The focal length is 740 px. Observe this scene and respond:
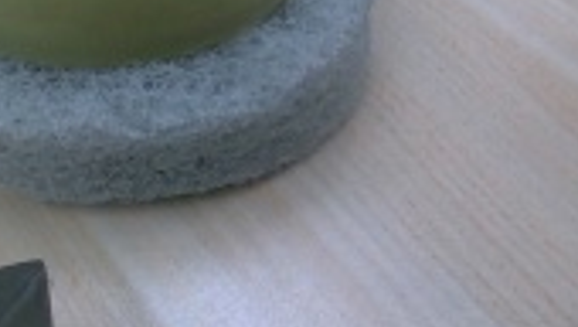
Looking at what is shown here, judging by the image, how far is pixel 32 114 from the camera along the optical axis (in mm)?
103

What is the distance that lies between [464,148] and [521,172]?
0.033 feet

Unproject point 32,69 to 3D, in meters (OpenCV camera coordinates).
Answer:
(-0.036, -0.013, 0.107)

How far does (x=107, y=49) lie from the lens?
10.4cm

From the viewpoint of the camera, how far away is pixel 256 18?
109mm

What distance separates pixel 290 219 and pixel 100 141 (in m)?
0.032

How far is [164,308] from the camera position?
107mm

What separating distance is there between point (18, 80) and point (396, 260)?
0.061 m

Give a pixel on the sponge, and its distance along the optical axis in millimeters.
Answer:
(120, 5), 101 millimeters

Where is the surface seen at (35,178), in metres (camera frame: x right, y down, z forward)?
(-0.038, 0.002, 0.111)

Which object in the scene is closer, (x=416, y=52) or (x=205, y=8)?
(x=205, y=8)

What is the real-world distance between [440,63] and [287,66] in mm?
40

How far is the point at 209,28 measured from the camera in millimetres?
106

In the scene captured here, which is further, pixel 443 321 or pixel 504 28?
pixel 504 28

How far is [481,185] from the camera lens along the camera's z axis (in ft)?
0.394

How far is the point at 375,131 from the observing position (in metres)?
0.127

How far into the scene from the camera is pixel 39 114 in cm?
10.3
